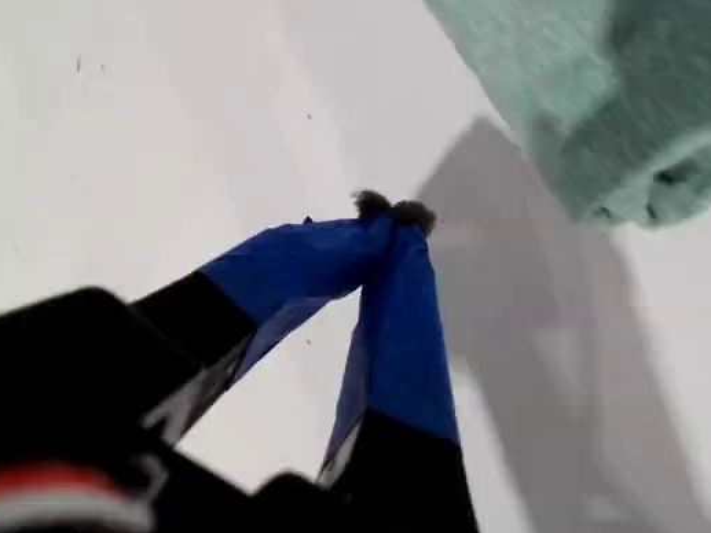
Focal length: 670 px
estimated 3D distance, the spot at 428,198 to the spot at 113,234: 18.0 centimeters
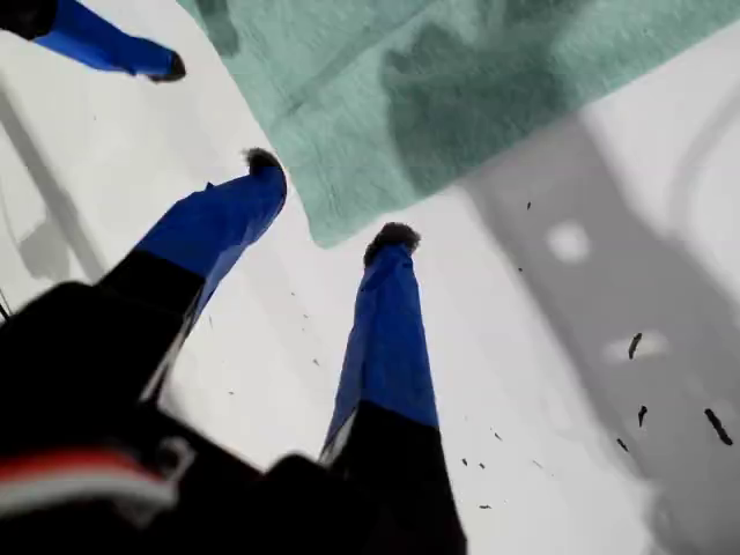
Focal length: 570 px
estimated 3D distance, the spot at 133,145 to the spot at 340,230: 14.8 centimeters
